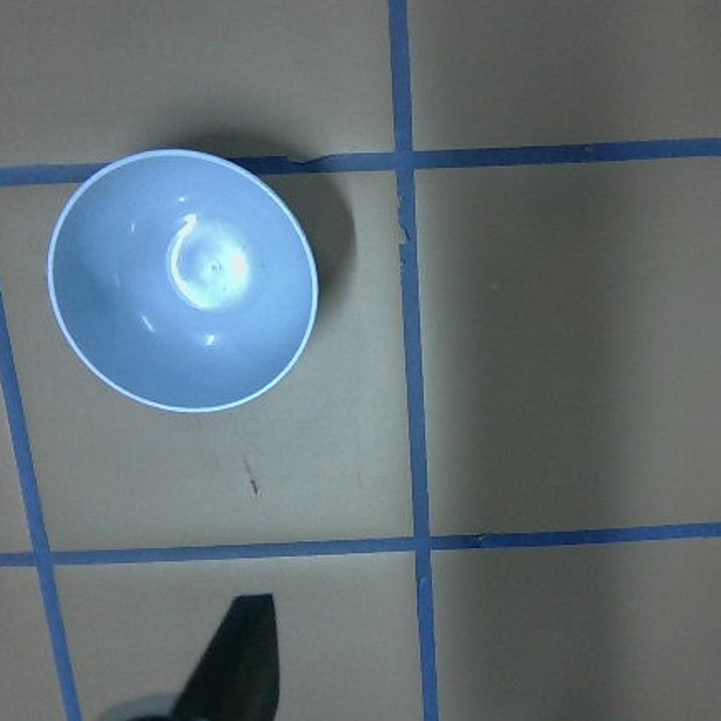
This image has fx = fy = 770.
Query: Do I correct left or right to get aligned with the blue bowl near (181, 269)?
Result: left
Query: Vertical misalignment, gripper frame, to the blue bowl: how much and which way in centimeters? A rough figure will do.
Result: 6 up
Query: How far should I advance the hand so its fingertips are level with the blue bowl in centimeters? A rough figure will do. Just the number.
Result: 29
